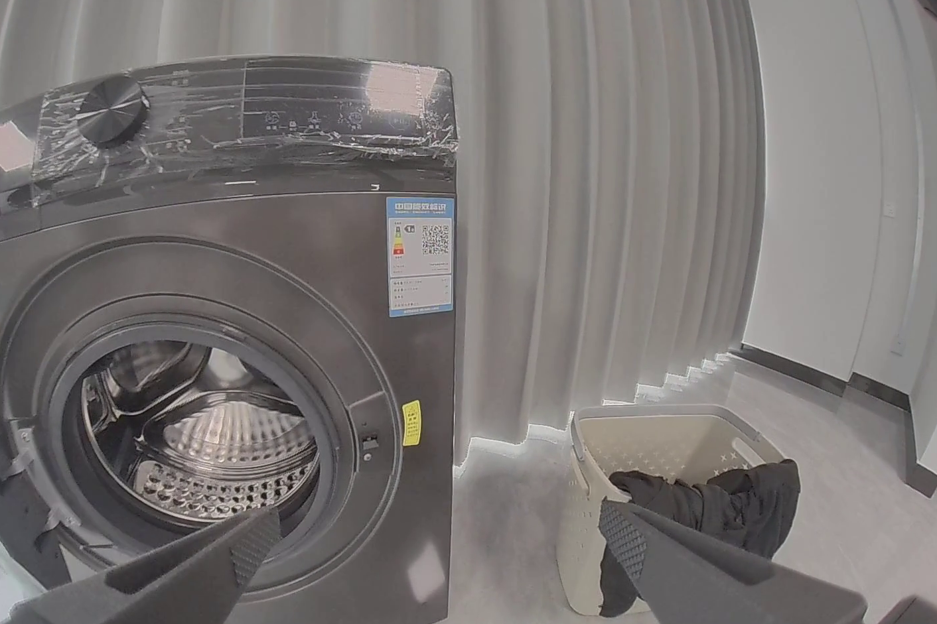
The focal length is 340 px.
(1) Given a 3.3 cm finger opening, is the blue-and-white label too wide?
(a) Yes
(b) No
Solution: (a) Yes
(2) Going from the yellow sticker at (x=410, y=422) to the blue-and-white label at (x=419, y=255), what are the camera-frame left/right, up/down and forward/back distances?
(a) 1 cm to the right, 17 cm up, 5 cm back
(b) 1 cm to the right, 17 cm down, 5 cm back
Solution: (a) 1 cm to the right, 17 cm up, 5 cm back
